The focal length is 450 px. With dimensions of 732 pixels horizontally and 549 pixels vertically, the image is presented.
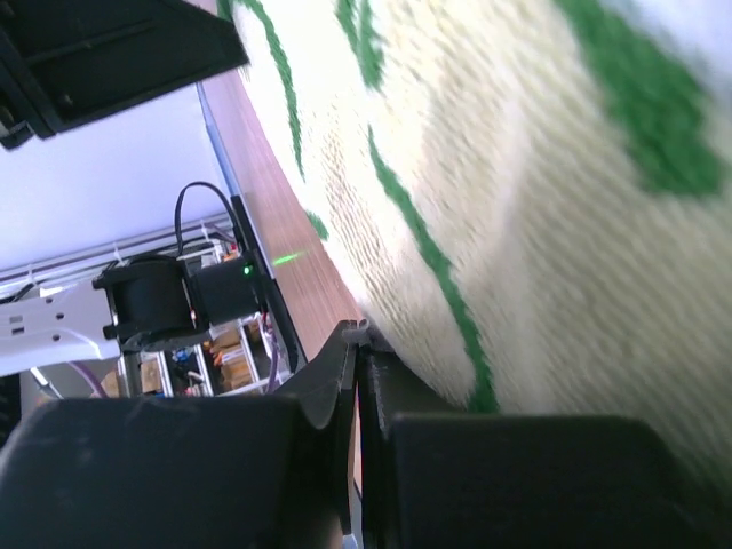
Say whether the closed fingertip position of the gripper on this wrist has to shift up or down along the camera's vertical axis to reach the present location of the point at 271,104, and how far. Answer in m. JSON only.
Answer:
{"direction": "up", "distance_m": 0.076}

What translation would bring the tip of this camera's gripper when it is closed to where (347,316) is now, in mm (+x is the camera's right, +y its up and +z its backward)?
(-6, 0, -38)

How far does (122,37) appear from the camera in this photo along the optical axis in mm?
163

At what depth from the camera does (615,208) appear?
0.046 meters

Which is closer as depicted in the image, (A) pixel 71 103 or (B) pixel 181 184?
(A) pixel 71 103

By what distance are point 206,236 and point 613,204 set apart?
2.523 ft

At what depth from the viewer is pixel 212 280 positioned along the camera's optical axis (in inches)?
17.47

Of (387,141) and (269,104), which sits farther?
(269,104)

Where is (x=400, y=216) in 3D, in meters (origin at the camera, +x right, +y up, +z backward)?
(0.006, 0.011, -0.087)

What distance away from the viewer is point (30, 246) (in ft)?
2.239

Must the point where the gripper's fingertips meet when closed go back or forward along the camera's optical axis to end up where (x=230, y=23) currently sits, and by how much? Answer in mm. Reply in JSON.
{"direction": "forward", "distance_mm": 30}

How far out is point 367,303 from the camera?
0.116 meters

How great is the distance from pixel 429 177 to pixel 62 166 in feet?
2.297

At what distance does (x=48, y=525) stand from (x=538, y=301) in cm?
5.5

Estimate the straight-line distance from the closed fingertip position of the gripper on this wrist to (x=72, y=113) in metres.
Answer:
0.130

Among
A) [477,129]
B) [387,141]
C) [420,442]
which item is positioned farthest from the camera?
[387,141]

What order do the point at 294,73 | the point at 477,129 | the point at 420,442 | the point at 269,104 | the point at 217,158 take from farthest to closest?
1. the point at 217,158
2. the point at 269,104
3. the point at 294,73
4. the point at 477,129
5. the point at 420,442

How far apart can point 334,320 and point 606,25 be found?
18.3cm

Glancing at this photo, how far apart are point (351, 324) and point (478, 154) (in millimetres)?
82

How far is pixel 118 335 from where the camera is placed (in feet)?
1.272

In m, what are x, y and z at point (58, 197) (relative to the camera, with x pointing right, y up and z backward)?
(-0.448, 0.111, -0.643)

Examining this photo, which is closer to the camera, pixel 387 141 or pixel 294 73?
pixel 387 141

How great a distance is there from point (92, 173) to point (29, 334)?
0.362 metres

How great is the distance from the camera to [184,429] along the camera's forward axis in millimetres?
33

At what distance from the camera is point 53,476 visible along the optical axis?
0.031 m

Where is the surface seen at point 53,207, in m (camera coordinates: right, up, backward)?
(-0.463, 0.098, -0.652)

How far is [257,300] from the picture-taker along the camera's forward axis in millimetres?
451
